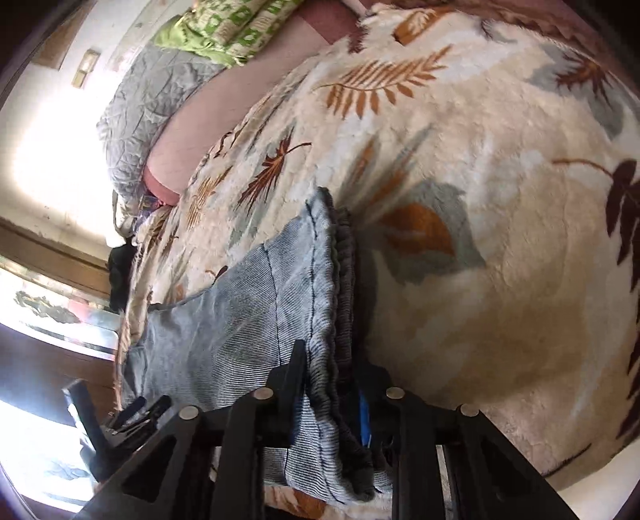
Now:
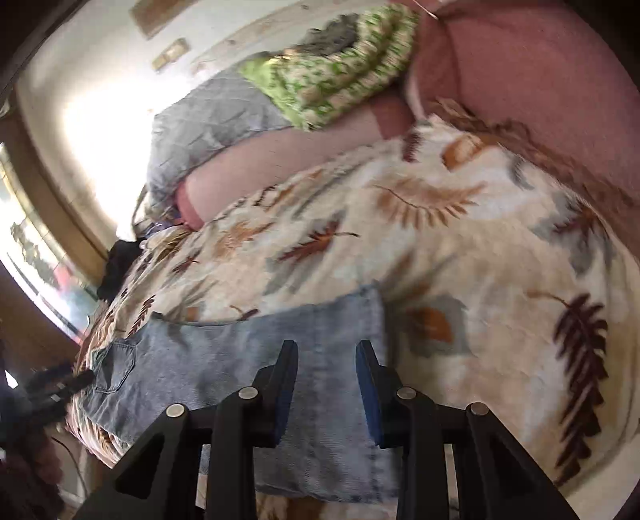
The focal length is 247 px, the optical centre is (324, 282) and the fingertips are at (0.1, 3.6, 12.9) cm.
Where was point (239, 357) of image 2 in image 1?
[213, 327]
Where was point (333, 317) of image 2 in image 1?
[284, 252]
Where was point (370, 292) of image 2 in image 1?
[314, 206]
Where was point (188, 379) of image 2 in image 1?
[182, 365]
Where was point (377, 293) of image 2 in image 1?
[322, 205]
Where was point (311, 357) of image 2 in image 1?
[273, 311]
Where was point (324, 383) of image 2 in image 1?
[288, 347]
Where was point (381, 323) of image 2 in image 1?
[327, 248]
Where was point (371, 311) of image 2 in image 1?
[317, 233]
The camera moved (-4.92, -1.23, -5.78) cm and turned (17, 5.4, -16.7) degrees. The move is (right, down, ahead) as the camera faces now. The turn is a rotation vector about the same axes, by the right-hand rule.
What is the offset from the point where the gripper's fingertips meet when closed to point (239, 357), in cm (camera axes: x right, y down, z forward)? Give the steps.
Match in image 1: (213, 327)
Lens distortion: small
Corrected for the turn = (213, 327) rotated by (-17, -5.4, 16.7) degrees = (151, 369)
Disparity in x = 151 - 239 = -88 px
Pixels from centre = 151 - 324 = -173 px
Depth = (focal length * move right - pixels from centre * move ahead) / disparity = (247 * (-4.92) - (-173) * (-5.78)) / (-88) = (-1215.24 - 999.94) / (-88) = -2215.18 / (-88) = 25.2 cm
Right of the camera: about -9.4 cm
Down from the camera: about 8.2 cm
Offset = (right, down, depth) - fingertips = (-9.4, 8.2, 25.2) - (0.1, 3.6, 12.9) = (-9.5, 4.6, 12.3) cm
Between the fingers? no
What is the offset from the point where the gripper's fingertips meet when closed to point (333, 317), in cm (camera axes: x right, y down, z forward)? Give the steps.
Match in image 1: (284, 252)
Lens distortion: small
Corrected for the turn = (284, 252) rotated by (-17, -5.4, 16.7) degrees = (260, 311)
Disparity in x = 260 - 333 = -73 px
Pixels from centre = 260 - 324 = -64 px
Depth = (focal length * move right - pixels from centre * move ahead) / disparity = (247 * (-4.92) - (-64) * (-5.78)) / (-73) = (-1215.24 - 369.92) / (-73) = -1585.16 / (-73) = 21.7 cm
Right of the camera = (x - centre x) * depth / focal length = (333 - 324) * 21.7 / 247 = 0.8 cm
Down from the camera = (y - centre y) * depth / focal length = (317 - 282) * 21.7 / 247 = 3.1 cm
Offset = (right, down, depth) - fingertips = (0.8, 3.1, 21.7) - (0.1, 3.6, 12.9) = (0.7, -0.5, 8.8) cm
Between the fingers? no
